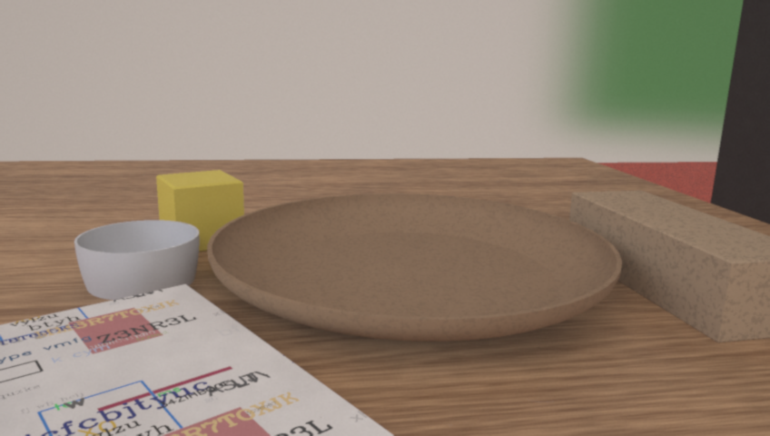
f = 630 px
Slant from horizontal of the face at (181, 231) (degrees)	87
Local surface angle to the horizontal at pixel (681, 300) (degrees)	90
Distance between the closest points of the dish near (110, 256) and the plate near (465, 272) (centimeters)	0.7
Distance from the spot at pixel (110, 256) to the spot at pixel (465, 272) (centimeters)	18.8
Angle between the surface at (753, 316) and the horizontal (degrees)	90
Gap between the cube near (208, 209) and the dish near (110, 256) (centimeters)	1.3
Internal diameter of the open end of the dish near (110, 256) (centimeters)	6.0
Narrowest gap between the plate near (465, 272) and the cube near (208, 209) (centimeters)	0.9
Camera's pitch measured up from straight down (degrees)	75
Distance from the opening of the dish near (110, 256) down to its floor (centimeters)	2.4
